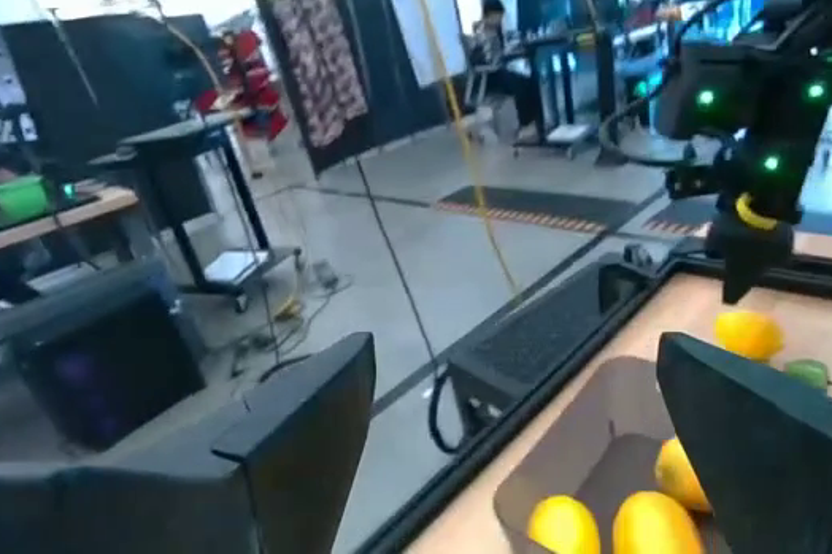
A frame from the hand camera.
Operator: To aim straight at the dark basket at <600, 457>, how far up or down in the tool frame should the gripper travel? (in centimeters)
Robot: down by 25.1
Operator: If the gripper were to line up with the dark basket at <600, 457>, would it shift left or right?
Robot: right
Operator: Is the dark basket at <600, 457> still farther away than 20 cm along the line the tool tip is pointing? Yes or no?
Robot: yes
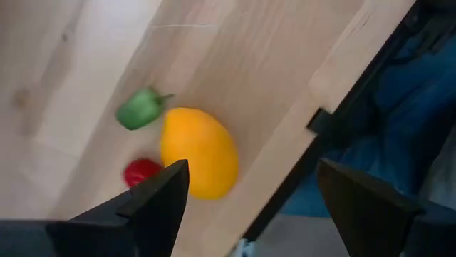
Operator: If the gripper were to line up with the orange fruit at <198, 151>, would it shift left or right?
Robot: left
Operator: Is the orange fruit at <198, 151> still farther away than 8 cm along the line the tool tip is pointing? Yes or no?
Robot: no
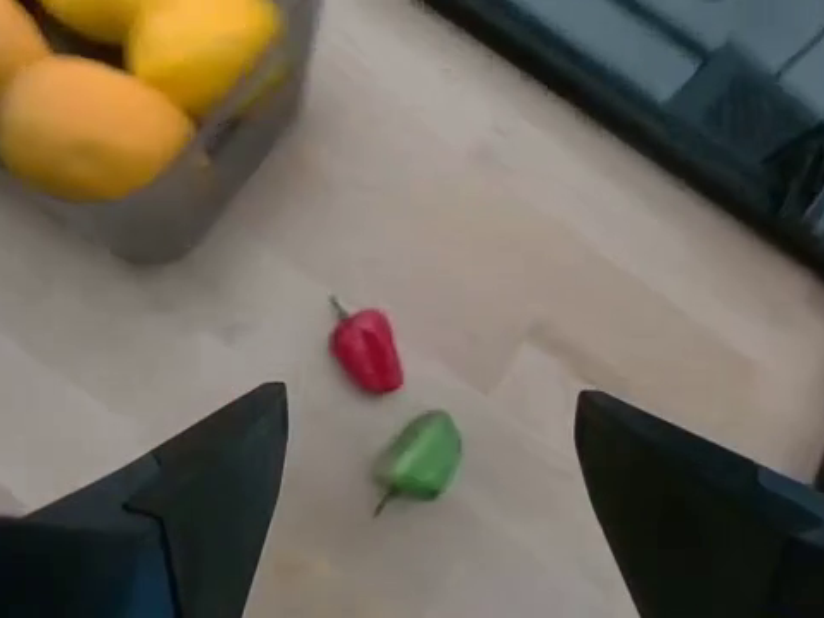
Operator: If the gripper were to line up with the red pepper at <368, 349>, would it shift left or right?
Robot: left
